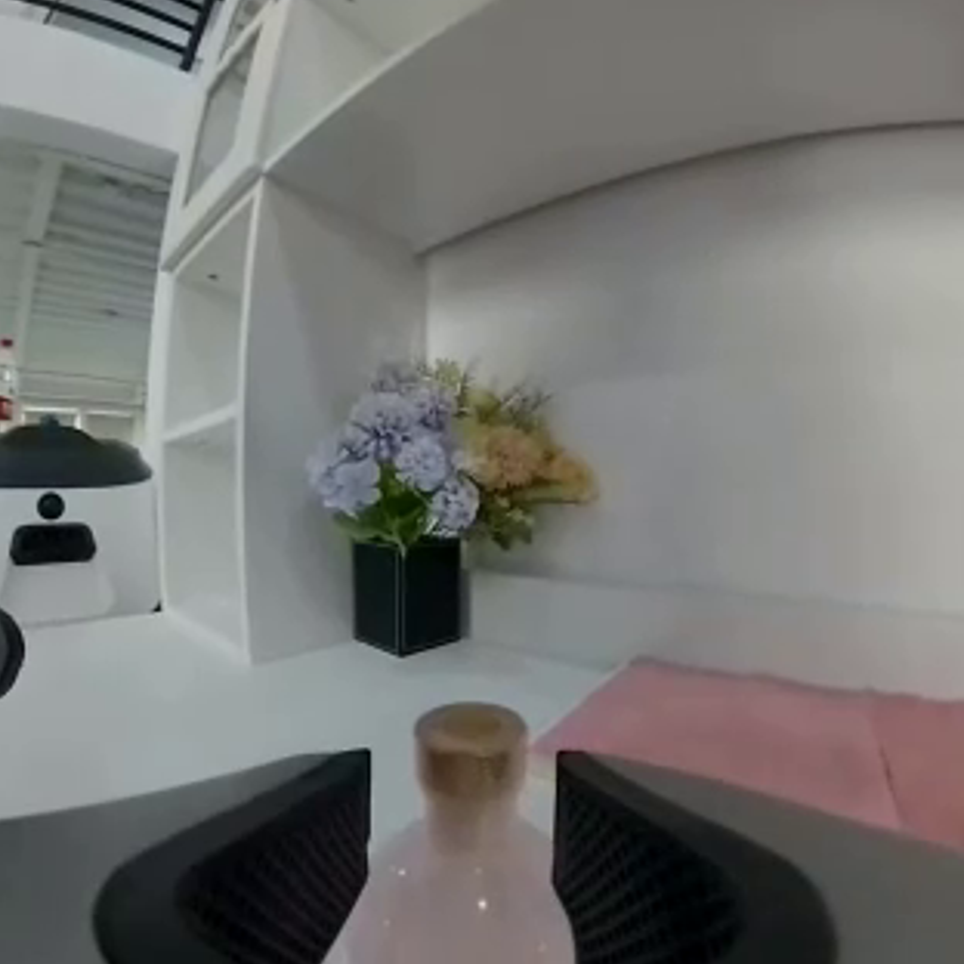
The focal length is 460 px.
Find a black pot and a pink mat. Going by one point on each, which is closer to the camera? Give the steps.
Black pot: pixel (409, 594), depth ≈ 45.1 cm
Pink mat: pixel (879, 758), depth ≈ 20.0 cm
Comparison: 20.0 < 45.1
Closer: pink mat
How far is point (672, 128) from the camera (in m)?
0.309
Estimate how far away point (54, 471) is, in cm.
70.0
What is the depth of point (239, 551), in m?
0.410
